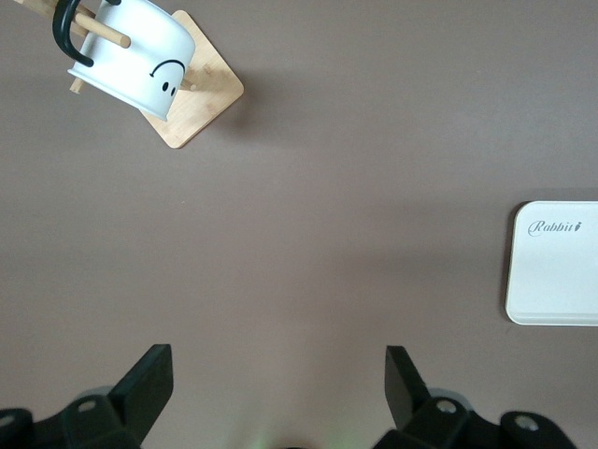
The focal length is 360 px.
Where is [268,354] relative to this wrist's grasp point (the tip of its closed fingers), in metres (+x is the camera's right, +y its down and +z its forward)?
(-0.052, 0.174, 0.511)

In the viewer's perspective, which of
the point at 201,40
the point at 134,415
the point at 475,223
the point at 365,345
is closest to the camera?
the point at 134,415

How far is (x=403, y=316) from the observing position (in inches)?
25.72

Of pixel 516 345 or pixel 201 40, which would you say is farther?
pixel 516 345

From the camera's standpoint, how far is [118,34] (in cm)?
27.3

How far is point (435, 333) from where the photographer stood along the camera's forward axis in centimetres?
65.7

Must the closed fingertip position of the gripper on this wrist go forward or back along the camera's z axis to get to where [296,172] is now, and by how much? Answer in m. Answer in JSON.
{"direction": "forward", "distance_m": 0.453}

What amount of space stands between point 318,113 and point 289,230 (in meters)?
0.203

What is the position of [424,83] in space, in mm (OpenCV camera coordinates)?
(199, -235, 585)

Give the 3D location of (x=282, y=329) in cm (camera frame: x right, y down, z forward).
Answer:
(-3.6, 18.6, 66.6)

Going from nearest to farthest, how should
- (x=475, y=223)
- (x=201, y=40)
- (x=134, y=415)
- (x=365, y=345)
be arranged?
(x=134, y=415), (x=201, y=40), (x=475, y=223), (x=365, y=345)

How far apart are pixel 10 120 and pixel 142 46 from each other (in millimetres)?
473

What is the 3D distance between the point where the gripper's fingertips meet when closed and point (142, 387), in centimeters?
6.0

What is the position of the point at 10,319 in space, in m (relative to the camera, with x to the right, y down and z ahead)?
(-0.555, 0.173, 0.684)

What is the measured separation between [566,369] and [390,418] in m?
0.335

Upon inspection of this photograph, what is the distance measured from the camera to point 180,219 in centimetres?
63.9

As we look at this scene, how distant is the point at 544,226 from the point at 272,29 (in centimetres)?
56.1

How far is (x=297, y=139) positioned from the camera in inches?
23.94

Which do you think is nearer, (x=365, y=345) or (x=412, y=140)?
(x=412, y=140)

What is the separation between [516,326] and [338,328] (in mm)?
320

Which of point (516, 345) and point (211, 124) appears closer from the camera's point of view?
point (211, 124)

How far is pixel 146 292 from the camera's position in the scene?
0.664m

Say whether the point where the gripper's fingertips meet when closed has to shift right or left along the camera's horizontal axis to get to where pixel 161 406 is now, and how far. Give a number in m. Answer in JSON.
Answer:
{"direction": "left", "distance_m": 0.044}

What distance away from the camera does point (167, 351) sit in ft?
0.489

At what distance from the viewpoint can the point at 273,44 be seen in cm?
58.3

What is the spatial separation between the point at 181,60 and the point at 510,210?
558 millimetres

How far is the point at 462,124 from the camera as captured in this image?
59.4 cm
